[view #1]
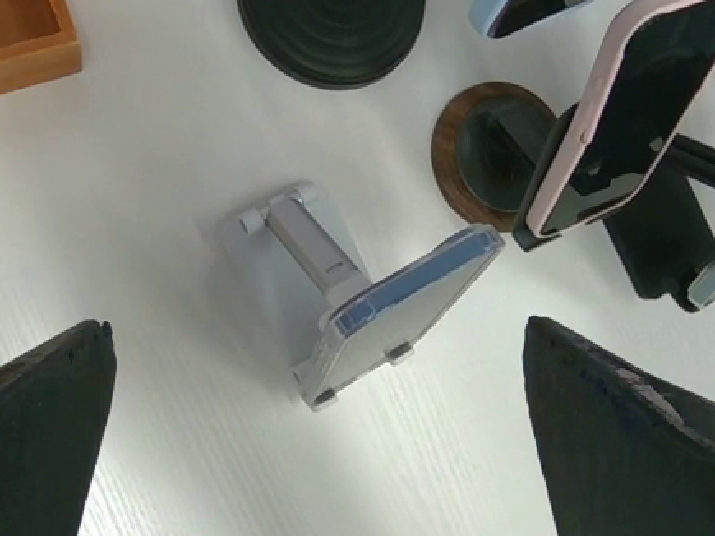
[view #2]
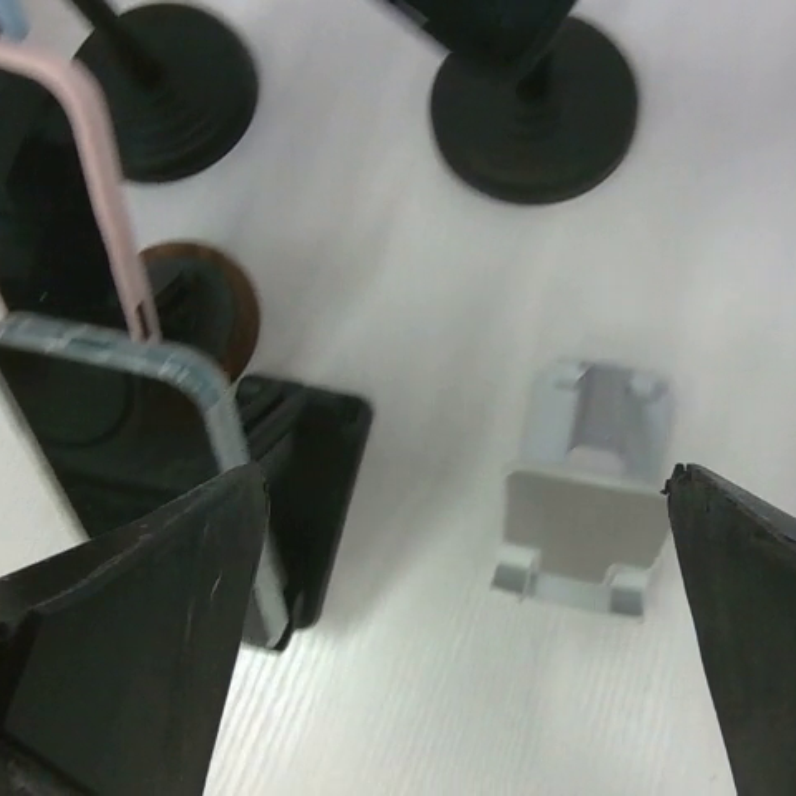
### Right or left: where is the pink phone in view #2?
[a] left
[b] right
[a] left

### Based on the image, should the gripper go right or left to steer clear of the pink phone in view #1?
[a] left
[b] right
[a] left

